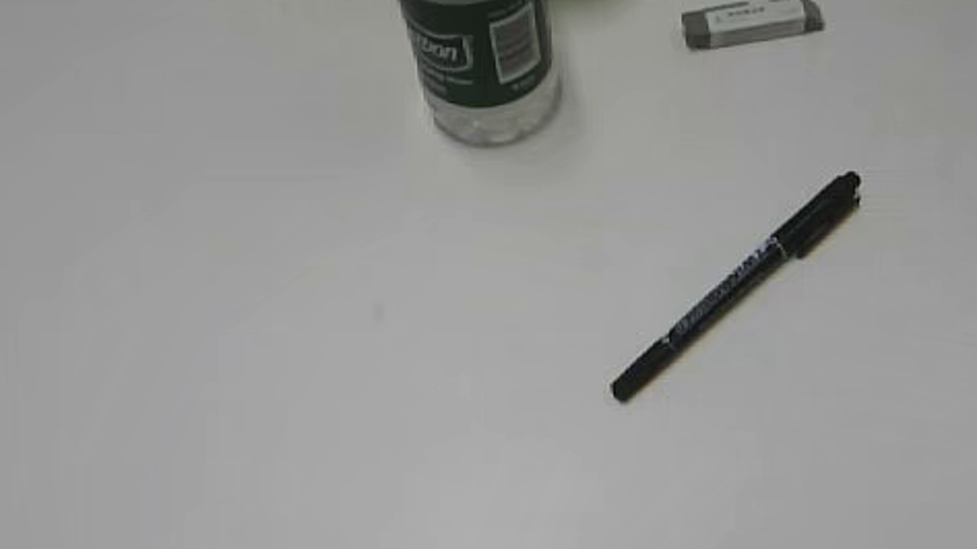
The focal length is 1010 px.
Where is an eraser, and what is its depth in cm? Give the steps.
Position in the image: (779, 17)
Endpoints: (684, 32), (818, 10)
Span in the image = √((818 - 684)² + (32 - 10)²) = 136 px
Actual span ≈ 6.1 cm
Distance from the camera = focal length · actual span / span in the image = 1010 · 6.1 / 136 = 45.3 cm
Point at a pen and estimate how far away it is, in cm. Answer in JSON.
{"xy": [835, 203], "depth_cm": 40.6}
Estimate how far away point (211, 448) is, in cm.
37.4
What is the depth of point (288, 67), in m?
0.465
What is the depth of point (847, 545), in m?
0.347
